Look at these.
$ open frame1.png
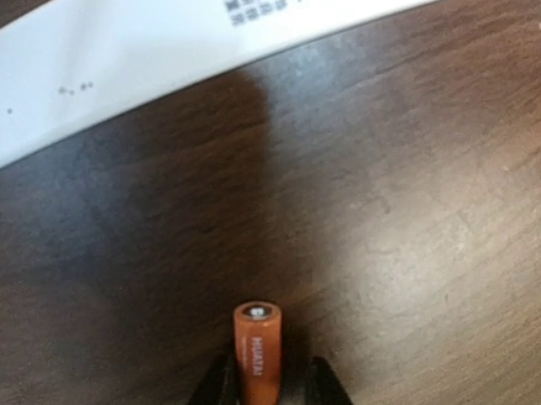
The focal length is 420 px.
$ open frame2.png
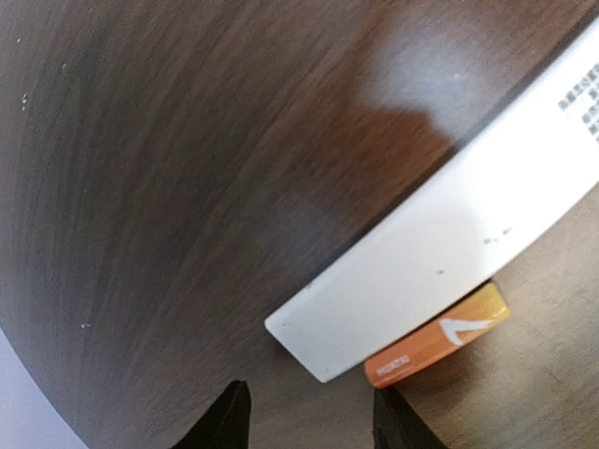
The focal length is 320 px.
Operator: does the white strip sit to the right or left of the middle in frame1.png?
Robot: Left
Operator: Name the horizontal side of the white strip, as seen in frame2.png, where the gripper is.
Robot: Left
